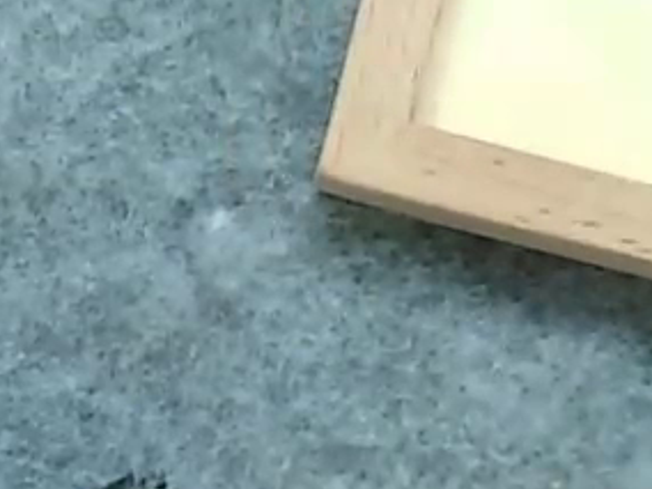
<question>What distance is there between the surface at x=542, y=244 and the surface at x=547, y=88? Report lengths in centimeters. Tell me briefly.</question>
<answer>About 2.1 cm.</answer>
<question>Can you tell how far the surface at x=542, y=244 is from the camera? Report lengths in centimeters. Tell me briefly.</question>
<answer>The camera is 13.2 cm from the surface at x=542, y=244.</answer>
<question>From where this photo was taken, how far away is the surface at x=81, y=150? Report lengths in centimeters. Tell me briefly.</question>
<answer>Roughly 13.5 cm.</answer>
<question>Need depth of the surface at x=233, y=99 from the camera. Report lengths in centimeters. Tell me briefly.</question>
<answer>Somewhere near 13.8 cm.</answer>
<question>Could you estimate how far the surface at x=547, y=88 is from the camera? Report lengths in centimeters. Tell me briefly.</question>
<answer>13.9 cm.</answer>
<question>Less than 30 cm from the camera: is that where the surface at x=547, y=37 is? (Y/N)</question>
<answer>Y</answer>
